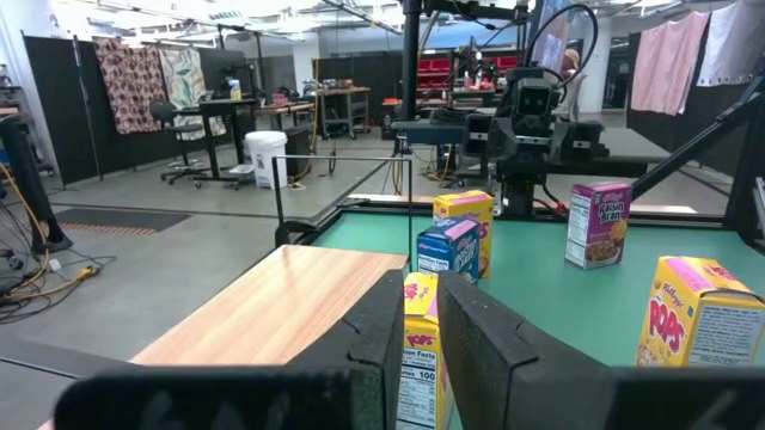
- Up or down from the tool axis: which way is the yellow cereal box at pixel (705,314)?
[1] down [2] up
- 1
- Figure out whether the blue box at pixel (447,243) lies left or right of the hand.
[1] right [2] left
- 1
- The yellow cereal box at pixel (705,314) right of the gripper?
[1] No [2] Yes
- 2
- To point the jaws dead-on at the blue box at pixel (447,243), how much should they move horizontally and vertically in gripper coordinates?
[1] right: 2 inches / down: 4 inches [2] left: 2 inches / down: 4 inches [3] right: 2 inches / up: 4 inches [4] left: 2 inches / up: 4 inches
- 1
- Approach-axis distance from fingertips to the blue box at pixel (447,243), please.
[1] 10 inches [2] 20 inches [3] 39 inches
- 1
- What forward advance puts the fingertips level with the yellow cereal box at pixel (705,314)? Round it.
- 5 inches
